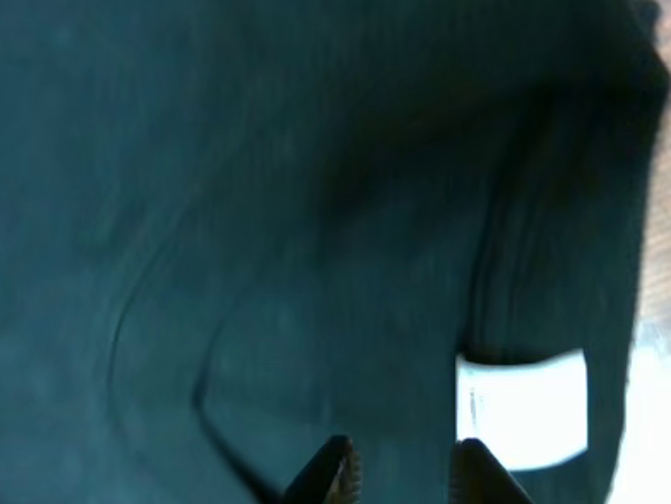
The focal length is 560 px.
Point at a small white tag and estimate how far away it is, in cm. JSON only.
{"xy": [522, 400], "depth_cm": 17.9}
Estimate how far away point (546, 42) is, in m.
0.144
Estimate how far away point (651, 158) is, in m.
0.151
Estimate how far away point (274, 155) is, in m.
0.163
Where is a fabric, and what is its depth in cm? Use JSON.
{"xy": [254, 180], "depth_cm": 16.7}
